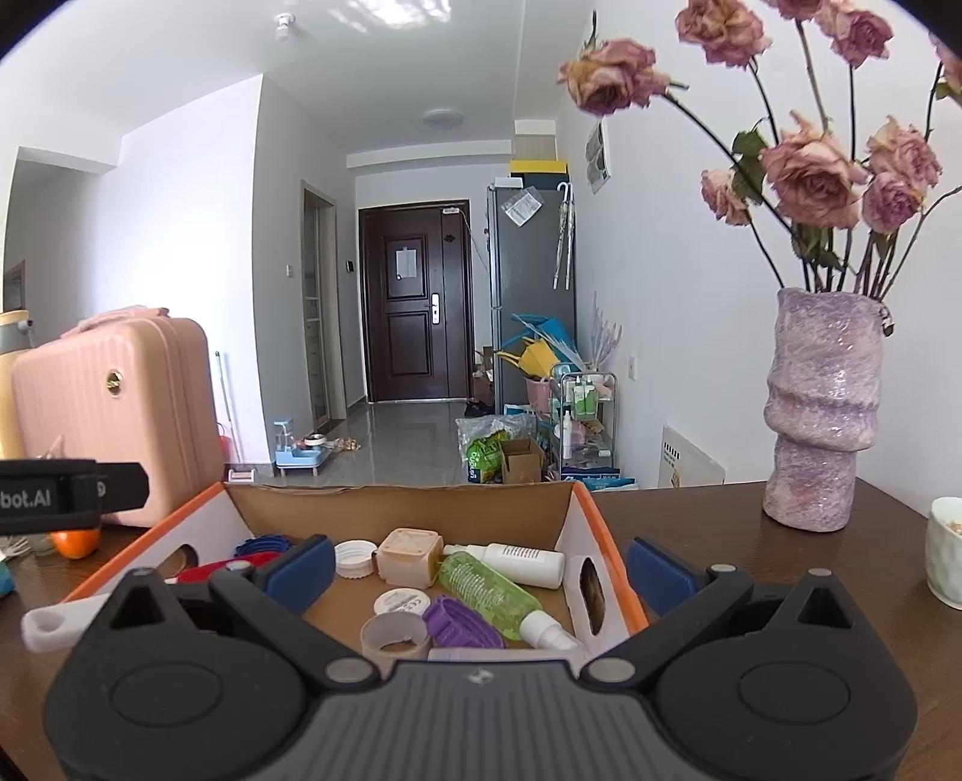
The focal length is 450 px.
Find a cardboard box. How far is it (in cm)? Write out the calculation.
Position in the image: (522, 459)
Edge pixels: (501, 463), (542, 459)
Size in pixels = √((542 - 501)² + (463 - 459)²) = 41 px
Physical size ≈ 20.2 cm
Depth = focal length × physical size / size in pixels = 450 × 20.2 / 41 = 221.7 cm
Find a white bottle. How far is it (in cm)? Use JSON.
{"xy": [522, 565], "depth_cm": 32.4}
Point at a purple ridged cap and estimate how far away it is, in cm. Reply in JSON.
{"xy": [452, 622], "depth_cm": 23.6}
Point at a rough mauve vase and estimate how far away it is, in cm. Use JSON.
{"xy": [827, 367], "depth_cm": 31.8}
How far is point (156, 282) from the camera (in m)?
2.30
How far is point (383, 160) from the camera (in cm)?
378.7
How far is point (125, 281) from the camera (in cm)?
228.3
